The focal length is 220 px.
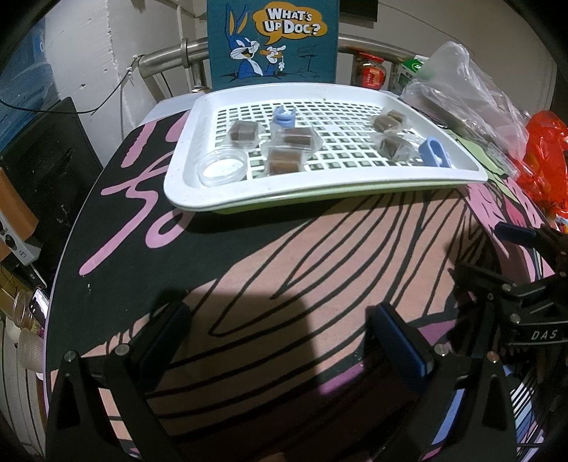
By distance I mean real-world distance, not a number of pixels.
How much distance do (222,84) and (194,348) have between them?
440mm

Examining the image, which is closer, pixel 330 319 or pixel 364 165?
pixel 330 319

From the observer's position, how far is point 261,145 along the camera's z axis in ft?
0.534

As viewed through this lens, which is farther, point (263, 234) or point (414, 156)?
point (414, 156)

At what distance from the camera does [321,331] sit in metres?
0.107

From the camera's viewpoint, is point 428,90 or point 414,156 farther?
point 428,90

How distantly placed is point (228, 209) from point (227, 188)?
1.05 inches

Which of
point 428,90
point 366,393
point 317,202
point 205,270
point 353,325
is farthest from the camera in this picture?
point 428,90

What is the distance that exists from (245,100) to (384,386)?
356 mm

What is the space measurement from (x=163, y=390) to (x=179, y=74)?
72.2 cm

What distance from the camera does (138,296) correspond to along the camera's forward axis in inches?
4.56

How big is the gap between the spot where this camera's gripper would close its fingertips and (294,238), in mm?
40

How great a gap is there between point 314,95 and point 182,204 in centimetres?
28.8

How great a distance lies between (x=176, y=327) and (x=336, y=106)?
1.087ft

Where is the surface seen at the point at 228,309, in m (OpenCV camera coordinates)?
(-0.029, 0.039, 0.114)

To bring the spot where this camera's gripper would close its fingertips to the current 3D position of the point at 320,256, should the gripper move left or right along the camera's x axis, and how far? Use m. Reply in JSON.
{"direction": "right", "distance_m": 0.025}

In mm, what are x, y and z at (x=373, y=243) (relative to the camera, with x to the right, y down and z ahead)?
(64, 2, 141)

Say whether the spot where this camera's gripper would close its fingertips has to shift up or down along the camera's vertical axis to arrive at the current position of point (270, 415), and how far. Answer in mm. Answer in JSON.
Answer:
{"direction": "down", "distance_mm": 50}

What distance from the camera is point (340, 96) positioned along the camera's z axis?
290 mm

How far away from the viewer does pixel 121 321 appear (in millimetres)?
104

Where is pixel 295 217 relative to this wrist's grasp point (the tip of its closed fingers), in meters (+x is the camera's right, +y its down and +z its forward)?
(0.010, -0.051, 0.024)

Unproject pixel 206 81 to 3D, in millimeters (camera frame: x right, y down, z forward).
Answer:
(-176, -374, 394)

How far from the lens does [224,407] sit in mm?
82

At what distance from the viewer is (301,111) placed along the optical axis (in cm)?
25.3

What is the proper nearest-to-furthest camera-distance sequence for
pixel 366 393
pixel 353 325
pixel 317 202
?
pixel 366 393
pixel 353 325
pixel 317 202

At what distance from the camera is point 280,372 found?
94 millimetres

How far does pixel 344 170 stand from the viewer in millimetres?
128
